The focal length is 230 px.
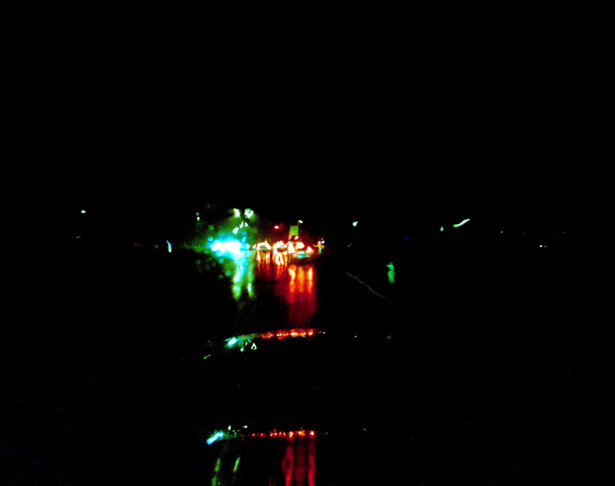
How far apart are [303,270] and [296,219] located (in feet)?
171

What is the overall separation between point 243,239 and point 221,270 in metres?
50.1

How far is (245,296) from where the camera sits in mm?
6503

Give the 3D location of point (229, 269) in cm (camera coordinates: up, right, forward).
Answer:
(-159, -481, 1338)

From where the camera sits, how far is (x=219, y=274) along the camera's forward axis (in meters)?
11.3

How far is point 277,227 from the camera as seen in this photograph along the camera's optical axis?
66373mm

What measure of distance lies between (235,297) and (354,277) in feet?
17.0

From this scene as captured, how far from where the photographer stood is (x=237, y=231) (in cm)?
6020

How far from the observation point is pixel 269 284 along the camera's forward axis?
8472 mm

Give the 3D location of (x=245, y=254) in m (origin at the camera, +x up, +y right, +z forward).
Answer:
(-3.45, -17.61, 61.21)

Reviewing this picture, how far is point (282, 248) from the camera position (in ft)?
137

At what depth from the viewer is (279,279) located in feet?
31.7

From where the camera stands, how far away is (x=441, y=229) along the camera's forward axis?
9.85m

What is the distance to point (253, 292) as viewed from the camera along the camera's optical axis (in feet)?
23.1

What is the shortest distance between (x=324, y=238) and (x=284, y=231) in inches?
492

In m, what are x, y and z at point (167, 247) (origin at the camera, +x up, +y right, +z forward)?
(-1.44, -37.48, 59.79)

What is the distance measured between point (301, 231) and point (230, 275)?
57369mm
